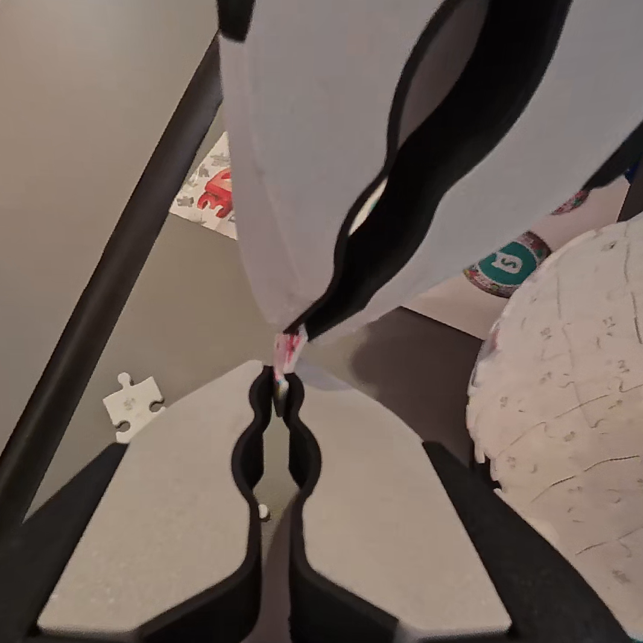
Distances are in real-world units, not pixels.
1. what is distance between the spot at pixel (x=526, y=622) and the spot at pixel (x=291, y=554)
1.3 in
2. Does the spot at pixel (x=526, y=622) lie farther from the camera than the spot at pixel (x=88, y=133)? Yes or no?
no
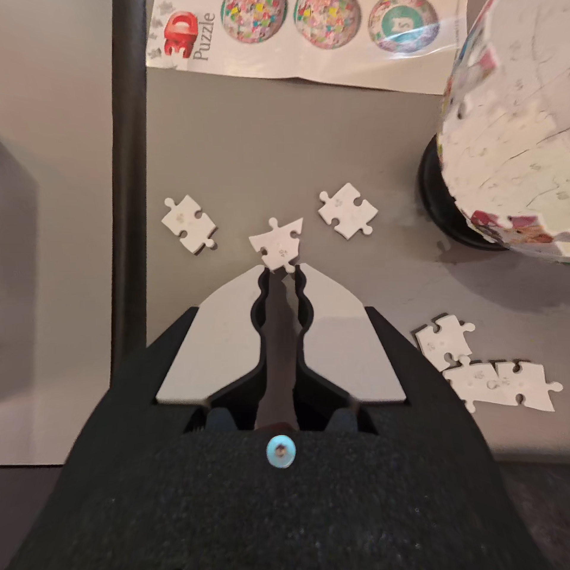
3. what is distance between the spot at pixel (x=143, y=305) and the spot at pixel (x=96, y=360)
1.8 in
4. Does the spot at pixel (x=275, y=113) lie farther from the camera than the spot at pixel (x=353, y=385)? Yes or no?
yes
